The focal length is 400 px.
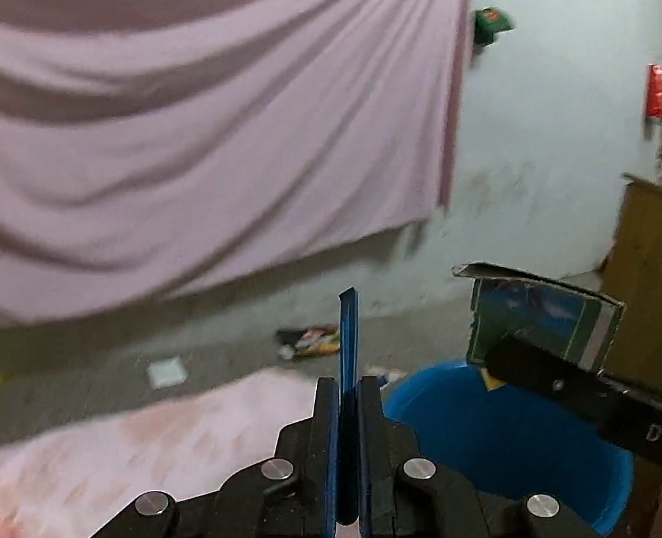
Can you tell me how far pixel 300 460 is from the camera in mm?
83

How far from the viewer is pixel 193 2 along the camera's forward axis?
737 millimetres

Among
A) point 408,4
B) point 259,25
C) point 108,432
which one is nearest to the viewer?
point 108,432

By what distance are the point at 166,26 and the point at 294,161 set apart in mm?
470

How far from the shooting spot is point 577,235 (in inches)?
74.83

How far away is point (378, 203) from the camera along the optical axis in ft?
3.793

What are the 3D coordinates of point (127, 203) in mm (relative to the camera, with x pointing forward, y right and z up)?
(842, -470, 154)

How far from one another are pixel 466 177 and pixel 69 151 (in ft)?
4.111

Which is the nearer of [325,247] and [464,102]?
[325,247]

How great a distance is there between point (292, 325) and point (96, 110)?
0.871 metres

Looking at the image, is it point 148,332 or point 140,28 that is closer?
point 140,28

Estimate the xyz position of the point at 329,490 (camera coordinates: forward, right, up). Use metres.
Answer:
(0.075, -0.001, -0.046)

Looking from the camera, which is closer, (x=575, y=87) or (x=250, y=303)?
(x=250, y=303)

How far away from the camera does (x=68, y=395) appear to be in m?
0.860

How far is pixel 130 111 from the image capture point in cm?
78.4

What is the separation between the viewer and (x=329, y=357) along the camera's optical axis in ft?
3.890

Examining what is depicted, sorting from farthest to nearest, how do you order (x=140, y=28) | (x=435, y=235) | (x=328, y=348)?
1. (x=435, y=235)
2. (x=328, y=348)
3. (x=140, y=28)

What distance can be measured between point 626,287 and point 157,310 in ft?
3.820

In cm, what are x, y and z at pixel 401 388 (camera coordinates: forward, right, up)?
(41.2, 7.5, -12.6)

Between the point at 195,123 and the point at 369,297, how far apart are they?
2.718 feet

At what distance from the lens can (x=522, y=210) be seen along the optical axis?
1600mm

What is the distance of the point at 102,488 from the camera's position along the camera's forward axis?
0.206 meters

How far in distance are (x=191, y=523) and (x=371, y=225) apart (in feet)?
3.712
